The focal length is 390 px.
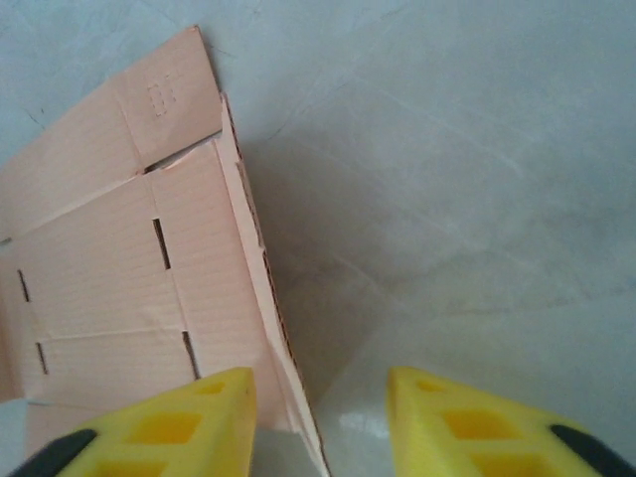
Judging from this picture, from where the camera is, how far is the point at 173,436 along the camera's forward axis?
74 millimetres

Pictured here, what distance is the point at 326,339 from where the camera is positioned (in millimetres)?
119

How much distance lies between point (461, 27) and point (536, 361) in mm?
77

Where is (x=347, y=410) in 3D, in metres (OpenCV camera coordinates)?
(0.010, 0.052, 0.117)

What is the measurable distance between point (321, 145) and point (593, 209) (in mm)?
67

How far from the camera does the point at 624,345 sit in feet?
0.257

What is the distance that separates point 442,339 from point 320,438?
2.15 inches

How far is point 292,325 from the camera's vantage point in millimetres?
125

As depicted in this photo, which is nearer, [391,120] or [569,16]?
[569,16]

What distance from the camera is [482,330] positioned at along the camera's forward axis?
0.093m

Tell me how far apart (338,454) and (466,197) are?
0.087m

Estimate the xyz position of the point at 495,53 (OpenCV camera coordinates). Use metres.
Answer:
(0.040, -0.041, 0.085)

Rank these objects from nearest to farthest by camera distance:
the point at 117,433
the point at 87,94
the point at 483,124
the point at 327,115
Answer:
the point at 117,433
the point at 483,124
the point at 327,115
the point at 87,94

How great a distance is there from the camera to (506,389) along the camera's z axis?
0.092 metres

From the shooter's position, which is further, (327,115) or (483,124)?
(327,115)

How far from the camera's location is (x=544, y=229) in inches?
3.29

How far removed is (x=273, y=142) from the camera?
0.121 m
